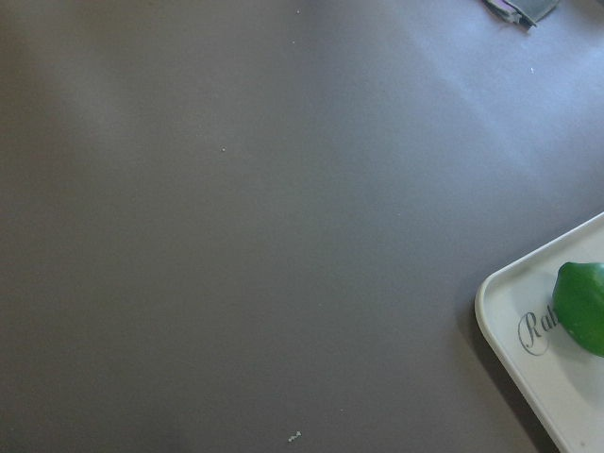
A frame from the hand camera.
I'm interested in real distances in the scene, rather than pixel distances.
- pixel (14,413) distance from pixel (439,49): 0.462 metres
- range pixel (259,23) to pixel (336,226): 0.212 metres
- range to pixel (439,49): 0.454 metres
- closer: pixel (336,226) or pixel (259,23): Pixel (336,226)
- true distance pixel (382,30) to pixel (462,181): 0.185 metres
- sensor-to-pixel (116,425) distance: 0.219 metres
